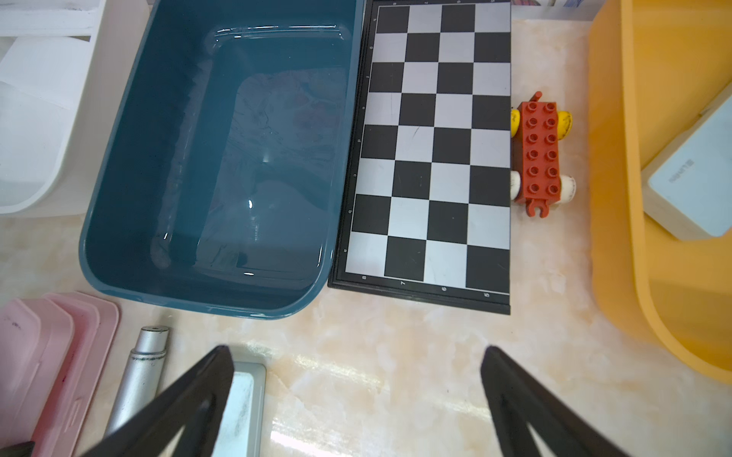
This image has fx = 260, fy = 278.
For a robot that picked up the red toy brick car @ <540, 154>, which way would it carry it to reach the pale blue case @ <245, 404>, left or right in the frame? Left.
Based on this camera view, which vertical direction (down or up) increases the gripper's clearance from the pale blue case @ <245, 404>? Up.
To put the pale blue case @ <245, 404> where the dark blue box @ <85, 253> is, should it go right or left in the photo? Left.
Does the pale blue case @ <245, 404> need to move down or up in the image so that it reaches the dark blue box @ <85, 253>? Up.
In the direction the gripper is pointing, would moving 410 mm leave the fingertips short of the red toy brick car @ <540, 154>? No.
